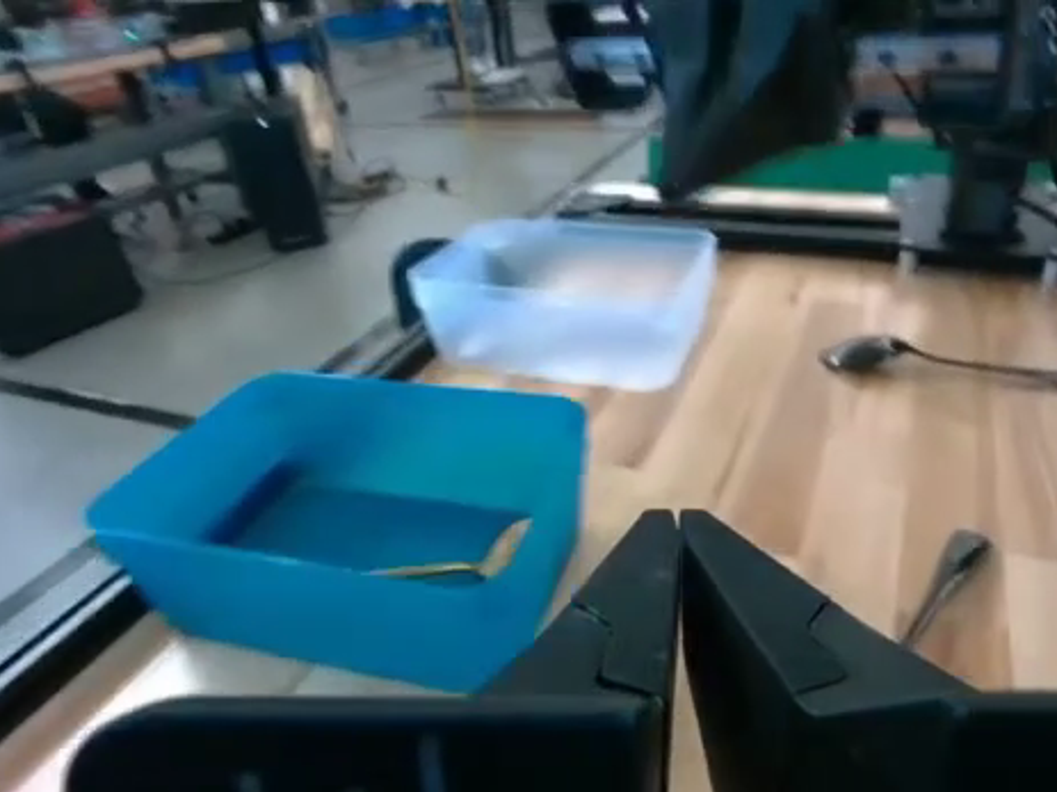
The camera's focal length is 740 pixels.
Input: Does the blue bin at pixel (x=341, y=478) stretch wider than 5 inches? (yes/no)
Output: Yes.
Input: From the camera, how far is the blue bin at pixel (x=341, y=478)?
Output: 16.1 inches.
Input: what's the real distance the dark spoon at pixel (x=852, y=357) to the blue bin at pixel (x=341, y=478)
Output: 12.9 inches.
